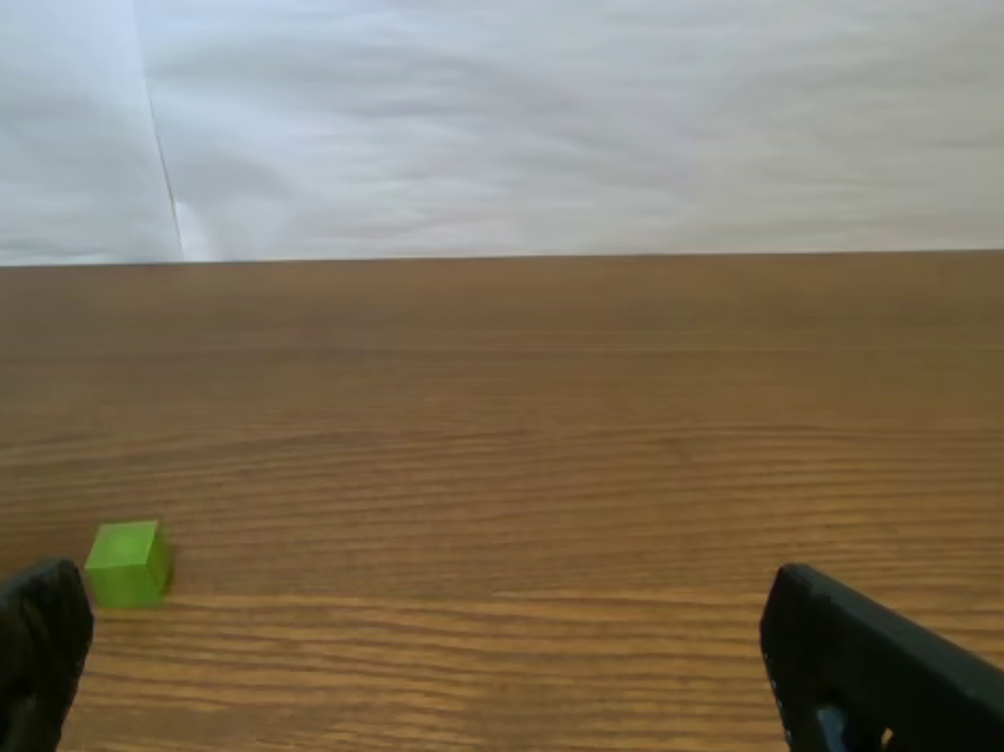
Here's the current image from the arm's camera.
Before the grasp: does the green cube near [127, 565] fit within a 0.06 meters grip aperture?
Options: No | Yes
Yes
